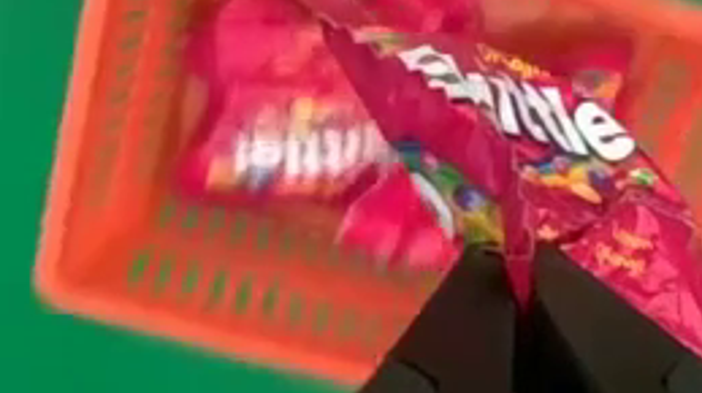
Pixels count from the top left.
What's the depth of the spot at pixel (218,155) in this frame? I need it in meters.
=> 0.236 m.
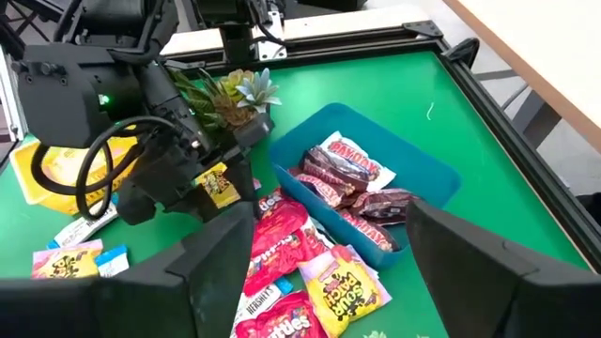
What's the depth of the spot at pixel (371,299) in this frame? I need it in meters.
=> 0.289 m.
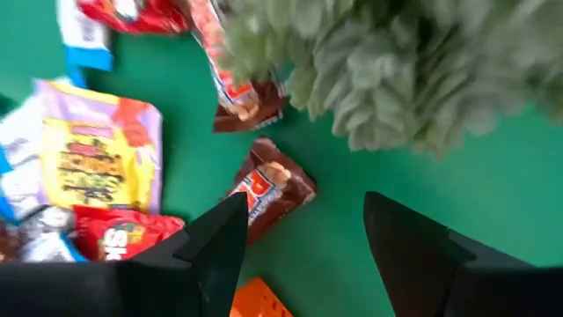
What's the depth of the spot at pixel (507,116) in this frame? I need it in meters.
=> 0.136 m.
